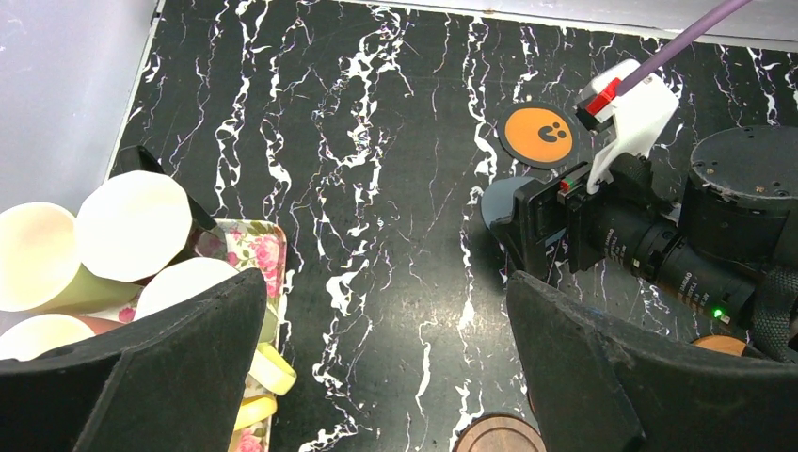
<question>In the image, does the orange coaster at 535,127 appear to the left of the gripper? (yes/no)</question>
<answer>no</answer>
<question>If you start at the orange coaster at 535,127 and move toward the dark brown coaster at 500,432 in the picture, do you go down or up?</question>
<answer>down</answer>
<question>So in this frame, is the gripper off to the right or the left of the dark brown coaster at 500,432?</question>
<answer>left</answer>
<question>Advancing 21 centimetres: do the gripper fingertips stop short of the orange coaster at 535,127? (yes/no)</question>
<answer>yes</answer>
